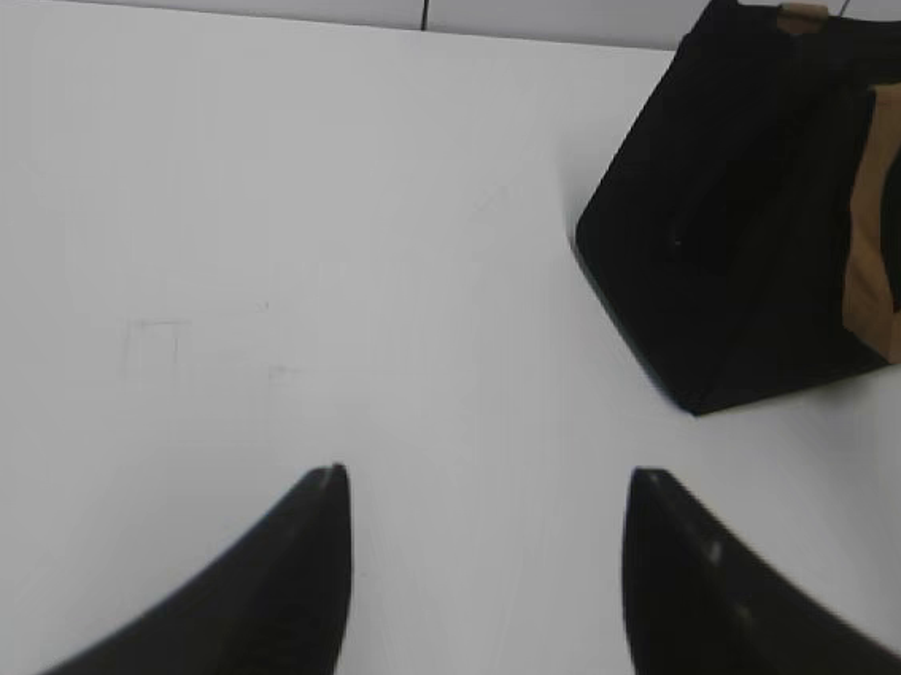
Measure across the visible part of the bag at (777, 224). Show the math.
Physical size ≈ 19.6 cm
Endpoints: (777, 8), (777, 393)
Apparent size = 393 − 8 = 385 px
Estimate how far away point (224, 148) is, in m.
0.558
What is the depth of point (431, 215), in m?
0.541
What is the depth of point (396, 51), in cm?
68.4
